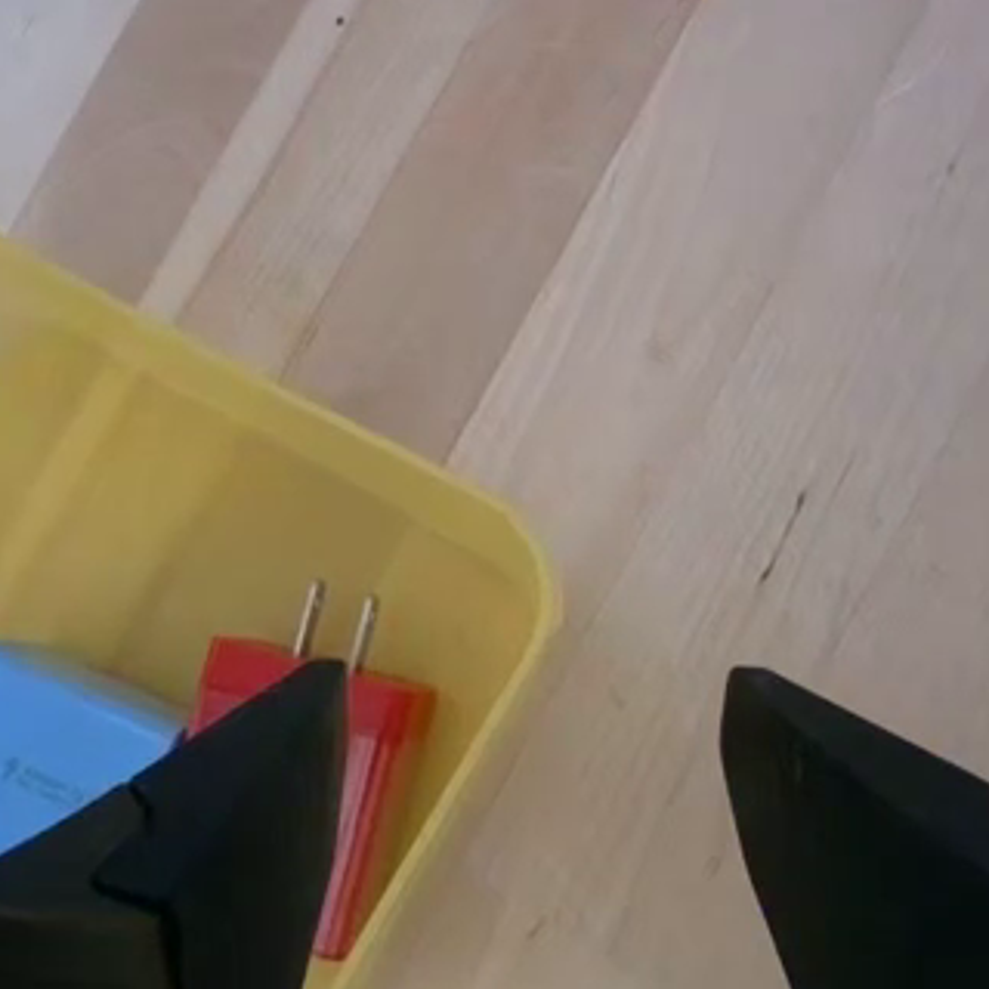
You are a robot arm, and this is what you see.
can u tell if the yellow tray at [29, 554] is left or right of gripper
left

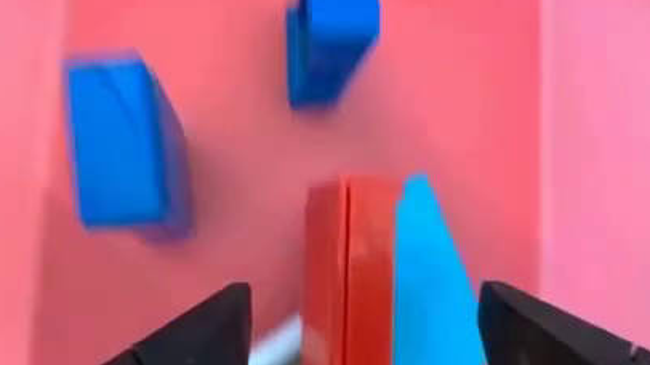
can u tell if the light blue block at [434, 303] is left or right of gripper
right

